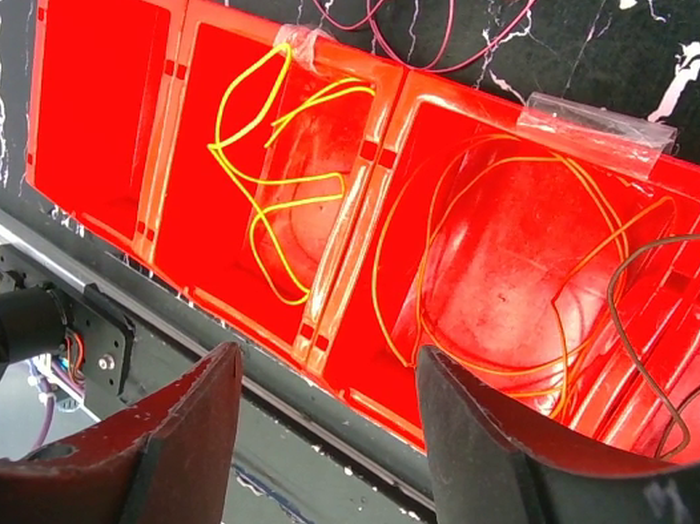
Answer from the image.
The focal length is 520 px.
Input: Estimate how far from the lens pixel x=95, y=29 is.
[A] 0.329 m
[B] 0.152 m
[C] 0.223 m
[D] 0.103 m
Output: [A]
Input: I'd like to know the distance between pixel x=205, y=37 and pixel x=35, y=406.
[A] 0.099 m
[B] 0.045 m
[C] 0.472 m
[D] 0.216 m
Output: [C]
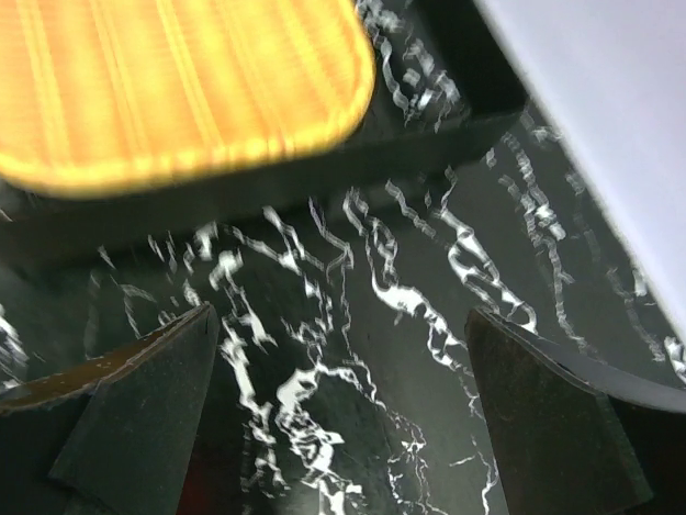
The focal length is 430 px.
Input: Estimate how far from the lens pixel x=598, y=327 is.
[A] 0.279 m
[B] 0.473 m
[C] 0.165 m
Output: [A]
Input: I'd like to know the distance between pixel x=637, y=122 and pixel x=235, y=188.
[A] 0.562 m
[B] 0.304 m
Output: [B]
